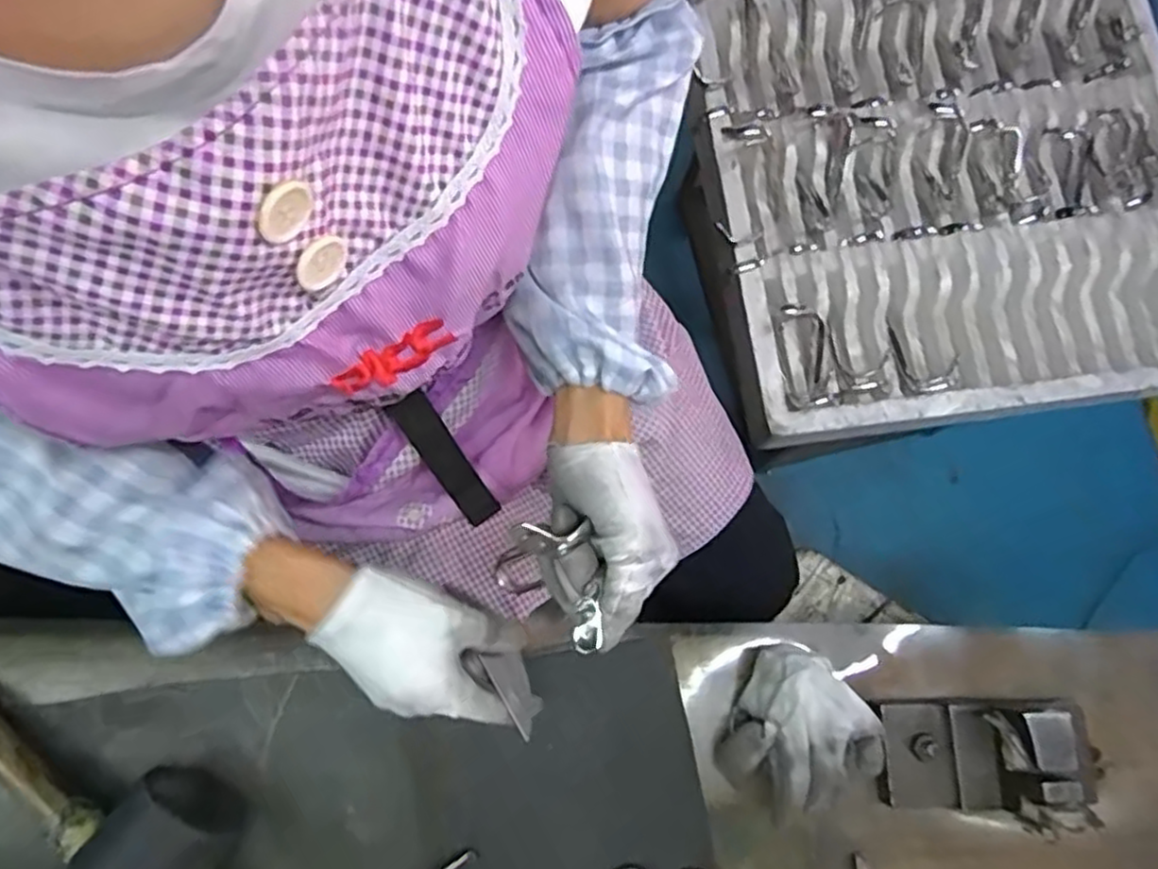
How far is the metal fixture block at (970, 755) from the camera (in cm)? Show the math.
Edge pixels: (885, 755), (1093, 755)
Real size ≈ 12.5 cm
Apparent size = 1093 - 885 = 208 px
Focal length ≈ 720 px
Distance = focal length · real size / apparent size = 720 · 12.5 / 208 = 43.3 cm
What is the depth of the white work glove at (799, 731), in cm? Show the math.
Edge pixels: (754, 651), (871, 782)
Real size ≈ 10.7 cm
Apparent size = √((871 - 754)² + (782 - 651)²) = 176 px
Distance = focal length · real size / apparent size = 720 · 10.7 / 176 = 43.8 cm
